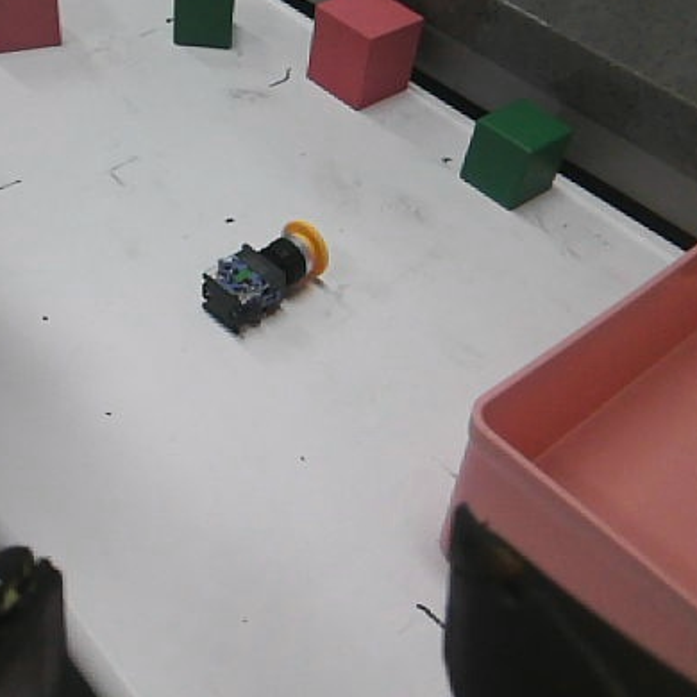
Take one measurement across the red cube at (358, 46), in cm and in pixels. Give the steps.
Physical size: about 8.0 cm
Edges: (314, 36), (413, 60)
Size in pixels = sqrt((413 - 314)^2 + (60 - 36)^2) = 102 px
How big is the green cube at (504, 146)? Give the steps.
Physical size: about 6.6 cm
Edges: (475, 128), (553, 176)
Size in pixels = sqrt((553 - 475)^2 + (176 - 128)^2) = 92 px
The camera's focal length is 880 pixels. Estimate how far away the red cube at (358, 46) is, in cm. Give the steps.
Distance = focal length * physical size / size in pixels = 880 * 8.0 / 102 = 69.0 cm
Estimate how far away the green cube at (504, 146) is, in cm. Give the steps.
Distance = focal length * physical size / size in pixels = 880 * 6.6 / 92 = 63.1 cm
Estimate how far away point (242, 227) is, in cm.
59.3
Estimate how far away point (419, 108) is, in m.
0.70
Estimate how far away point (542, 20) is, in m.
0.61
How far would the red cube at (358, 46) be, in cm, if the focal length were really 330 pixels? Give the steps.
Distance = focal length * physical size / size in pixels = 330 * 8.0 / 102 = 25.9 cm
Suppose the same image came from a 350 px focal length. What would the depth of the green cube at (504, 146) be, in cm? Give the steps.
Distance = focal length * physical size / size in pixels = 350 * 6.6 / 92 = 25.1 cm
